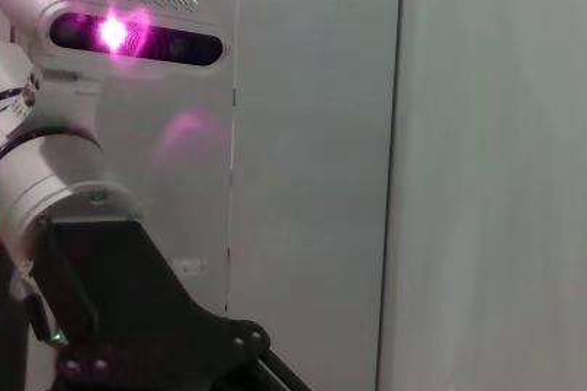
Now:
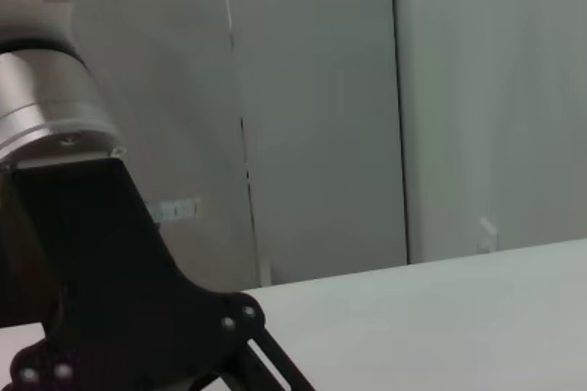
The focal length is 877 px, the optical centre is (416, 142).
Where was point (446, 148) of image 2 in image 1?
[425, 310]
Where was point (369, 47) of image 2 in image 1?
[364, 198]
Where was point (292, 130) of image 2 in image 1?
[278, 270]
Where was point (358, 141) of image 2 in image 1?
[340, 289]
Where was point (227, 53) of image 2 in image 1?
[226, 188]
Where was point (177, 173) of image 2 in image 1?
hidden
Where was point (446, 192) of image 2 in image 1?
[420, 353]
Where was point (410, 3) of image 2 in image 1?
[408, 163]
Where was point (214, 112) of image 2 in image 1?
[204, 244]
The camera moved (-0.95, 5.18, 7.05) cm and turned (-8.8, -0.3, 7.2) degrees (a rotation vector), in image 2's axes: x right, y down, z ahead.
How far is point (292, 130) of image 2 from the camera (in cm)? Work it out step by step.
In image 1: (278, 270)
Lens distortion: small
Corrected for the turn = (278, 270) rotated by (8.8, 0.3, -7.2) degrees = (293, 150)
Parallax in y = 150 − 130 = 20 px
Pixels from centre = 150 − 142 = 8 px
Depth = (focal length × move down − pixels from centre × move ahead) / parallax = (877 × 5.18 − 8 × 7.05) / 20 = (4542.86 − 56.4) / 20 = 4486.46 / 20 = 224.3 cm
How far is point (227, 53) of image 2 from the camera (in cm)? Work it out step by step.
In image 1: (226, 188)
Lens distortion: small
Corrected for the turn = (226, 188) rotated by (8.8, 0.3, -7.2) degrees = (229, 77)
Parallax in y = 77 − 53 = 24 px
Pixels from centre = 77 − 142 = -65 px
Depth = (focal length × move down − pixels from centre × move ahead) / parallax = (877 × 5.18 − (-65) × 7.05) / 24 = (4542.86 − (-458.25)) / 24 = 5001.11 / 24 = 208.4 cm
